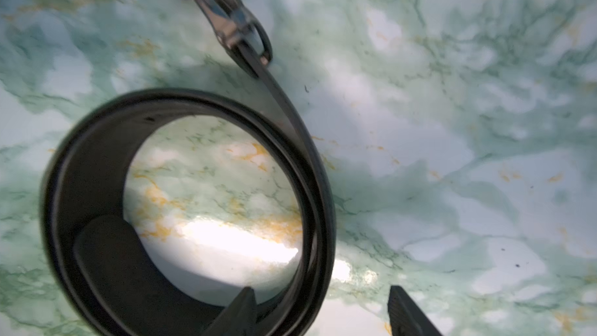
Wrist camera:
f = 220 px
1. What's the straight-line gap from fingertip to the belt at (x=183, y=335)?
3.7 in
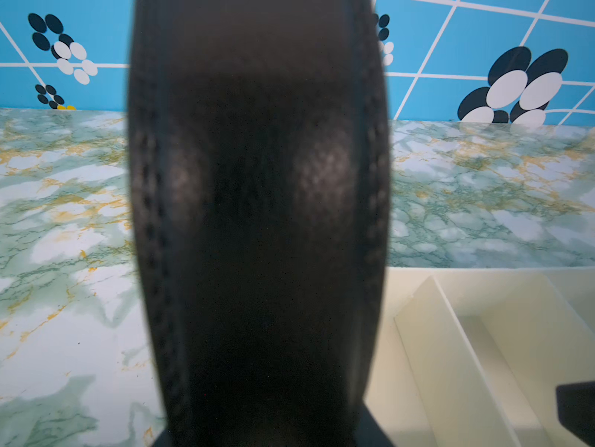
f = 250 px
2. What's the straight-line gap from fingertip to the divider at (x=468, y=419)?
4.8 in
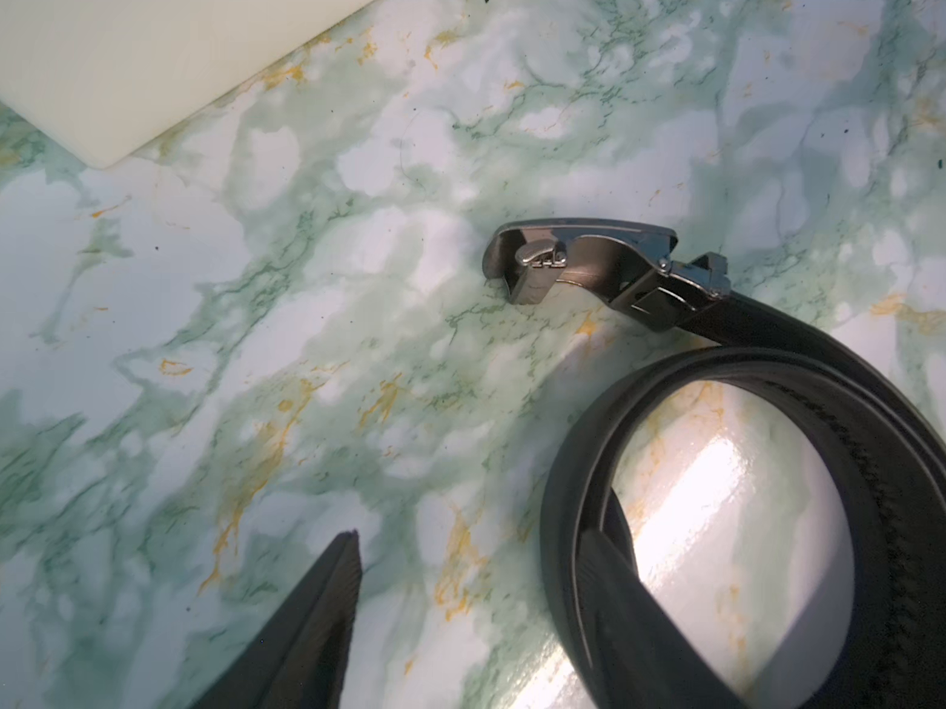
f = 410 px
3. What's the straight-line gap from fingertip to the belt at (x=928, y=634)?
6.8 in
